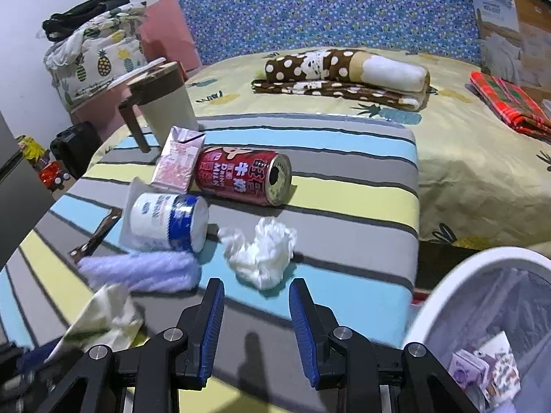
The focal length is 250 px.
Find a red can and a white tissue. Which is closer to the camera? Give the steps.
Red can: at (256, 177), depth: about 20.9 cm
White tissue: at (260, 262), depth: about 16.1 cm
Compare the depths: 16.1 < 20.9
Answer: white tissue
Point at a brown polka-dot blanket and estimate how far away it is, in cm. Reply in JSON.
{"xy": [347, 73], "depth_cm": 52.7}
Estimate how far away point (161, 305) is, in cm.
18.9
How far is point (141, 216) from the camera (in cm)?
19.2
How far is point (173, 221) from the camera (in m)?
0.189
